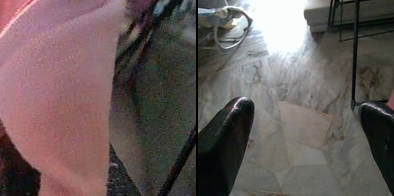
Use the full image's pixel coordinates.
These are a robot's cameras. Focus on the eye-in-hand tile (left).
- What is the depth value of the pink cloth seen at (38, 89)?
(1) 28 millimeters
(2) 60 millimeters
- (2) 60 millimeters
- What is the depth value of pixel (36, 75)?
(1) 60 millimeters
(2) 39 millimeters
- (1) 60 millimeters
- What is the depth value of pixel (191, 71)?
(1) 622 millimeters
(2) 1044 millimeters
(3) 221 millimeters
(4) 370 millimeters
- (2) 1044 millimeters
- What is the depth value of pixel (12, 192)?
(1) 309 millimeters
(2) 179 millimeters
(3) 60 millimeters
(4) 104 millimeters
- (3) 60 millimeters
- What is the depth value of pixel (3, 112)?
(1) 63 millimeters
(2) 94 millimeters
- (1) 63 millimeters
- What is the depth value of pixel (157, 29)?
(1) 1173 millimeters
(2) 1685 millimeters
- (1) 1173 millimeters
